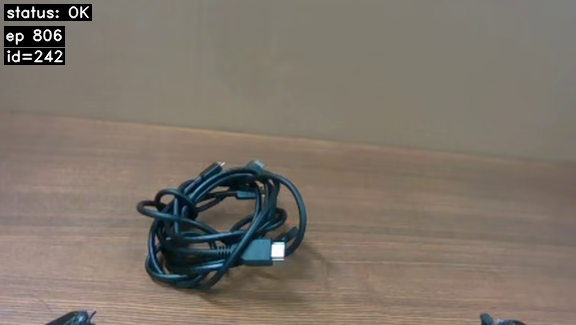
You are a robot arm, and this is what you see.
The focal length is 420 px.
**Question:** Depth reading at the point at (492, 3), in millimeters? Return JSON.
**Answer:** {"answer_mm": 559}

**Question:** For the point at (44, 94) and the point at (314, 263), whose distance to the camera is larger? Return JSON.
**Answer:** {"answer": "point at (44, 94)"}

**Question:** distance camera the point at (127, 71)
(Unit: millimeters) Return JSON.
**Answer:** {"answer_mm": 583}

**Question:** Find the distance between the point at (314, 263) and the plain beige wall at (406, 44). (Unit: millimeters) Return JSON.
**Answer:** {"answer_mm": 353}

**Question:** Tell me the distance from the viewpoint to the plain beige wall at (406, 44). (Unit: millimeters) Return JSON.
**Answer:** {"answer_mm": 581}

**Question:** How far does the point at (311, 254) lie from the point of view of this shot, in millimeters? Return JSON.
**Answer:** {"answer_mm": 387}

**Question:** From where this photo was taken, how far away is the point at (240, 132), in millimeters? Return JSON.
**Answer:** {"answer_mm": 619}

